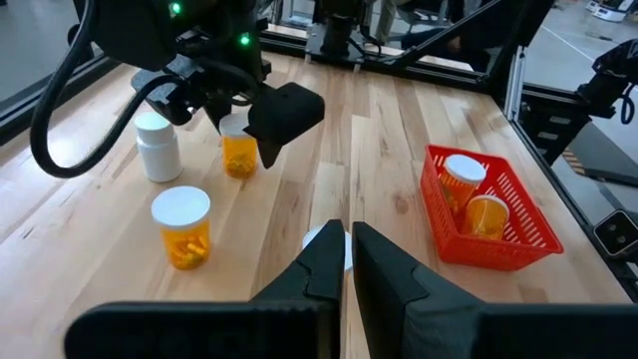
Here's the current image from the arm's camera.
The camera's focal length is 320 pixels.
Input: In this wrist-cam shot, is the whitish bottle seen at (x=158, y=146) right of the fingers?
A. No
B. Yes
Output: A
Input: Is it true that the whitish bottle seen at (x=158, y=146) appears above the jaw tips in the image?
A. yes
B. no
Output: A
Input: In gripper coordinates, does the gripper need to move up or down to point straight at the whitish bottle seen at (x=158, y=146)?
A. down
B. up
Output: A
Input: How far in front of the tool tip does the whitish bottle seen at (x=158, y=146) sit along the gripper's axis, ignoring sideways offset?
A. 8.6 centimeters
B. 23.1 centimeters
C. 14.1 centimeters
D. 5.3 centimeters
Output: B
